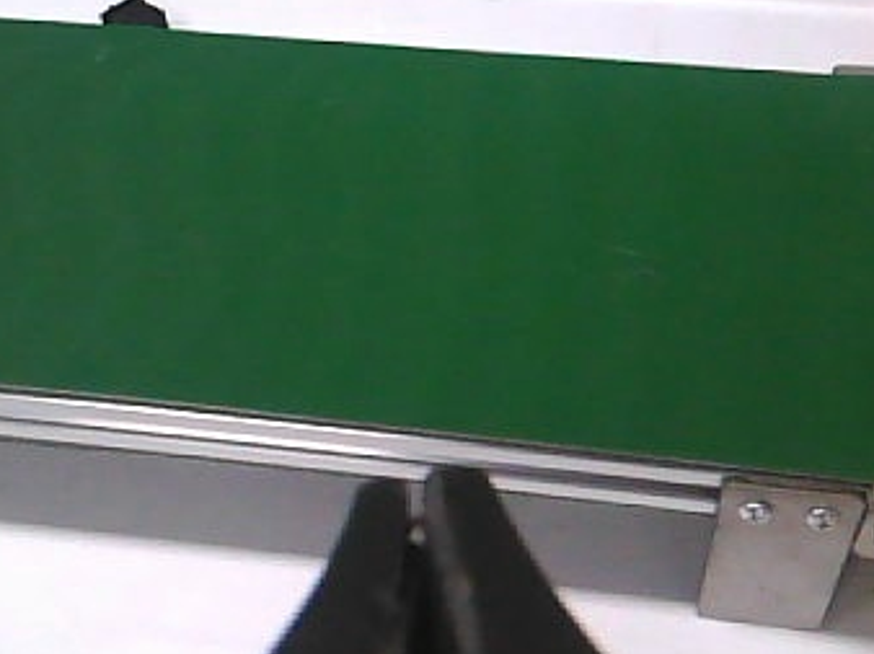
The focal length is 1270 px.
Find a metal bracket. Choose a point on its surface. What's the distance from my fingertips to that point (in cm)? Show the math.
Where the fingertips would meet: at (451, 575), depth ~ 11.7 cm
Metal bracket: at (779, 551), depth ~ 32.2 cm
Forward = object depth - fingertip depth = 32.2 - 11.7 = 20.5 cm
Right of the fingertips ~ 8.8 cm
Down from the fingertips ~ 5.0 cm
Straight-line distance = sqrt(forward**2 + right**2 + down**2) = sqrt(20.5**2 + 8.8**2 + 5.0**2) = 22.9 cm
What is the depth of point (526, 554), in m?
0.094
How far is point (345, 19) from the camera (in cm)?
54.5
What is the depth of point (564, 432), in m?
0.316
